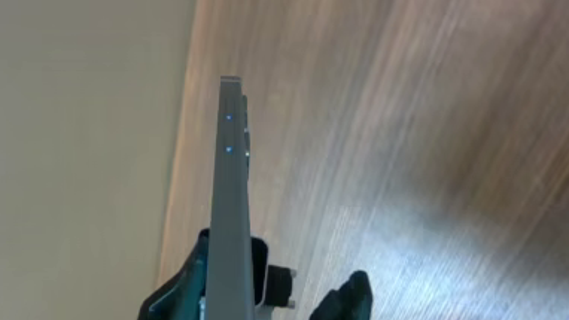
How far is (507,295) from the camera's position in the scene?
348 millimetres

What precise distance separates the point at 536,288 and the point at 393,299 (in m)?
0.116

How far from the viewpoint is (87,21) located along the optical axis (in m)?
0.465

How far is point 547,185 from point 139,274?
55.8 cm

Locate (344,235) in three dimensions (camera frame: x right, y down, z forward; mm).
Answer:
(53, 69, 442)

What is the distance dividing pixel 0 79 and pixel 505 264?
1.478 ft

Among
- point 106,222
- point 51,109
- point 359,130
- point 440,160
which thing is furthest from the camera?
point 106,222

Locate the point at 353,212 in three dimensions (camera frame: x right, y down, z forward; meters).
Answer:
(0.059, 0.046, 0.430)

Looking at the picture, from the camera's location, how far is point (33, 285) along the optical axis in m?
0.568

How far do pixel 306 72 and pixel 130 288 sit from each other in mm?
450

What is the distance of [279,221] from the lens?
0.500m

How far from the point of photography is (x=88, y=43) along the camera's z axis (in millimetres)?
476

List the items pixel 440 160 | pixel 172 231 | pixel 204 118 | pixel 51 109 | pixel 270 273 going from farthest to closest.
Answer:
pixel 172 231
pixel 204 118
pixel 51 109
pixel 440 160
pixel 270 273

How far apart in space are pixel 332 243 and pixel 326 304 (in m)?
0.252

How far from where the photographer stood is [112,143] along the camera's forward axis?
55.3cm

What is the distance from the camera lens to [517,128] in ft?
1.068

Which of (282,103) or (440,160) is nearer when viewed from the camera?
(440,160)

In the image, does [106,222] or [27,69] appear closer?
[27,69]

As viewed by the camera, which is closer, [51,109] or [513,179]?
[513,179]

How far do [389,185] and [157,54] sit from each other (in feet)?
0.992

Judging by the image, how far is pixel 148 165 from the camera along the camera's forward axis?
1.999ft

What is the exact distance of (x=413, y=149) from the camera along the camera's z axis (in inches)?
14.93

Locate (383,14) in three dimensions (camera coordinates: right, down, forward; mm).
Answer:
(72, -108, 377)
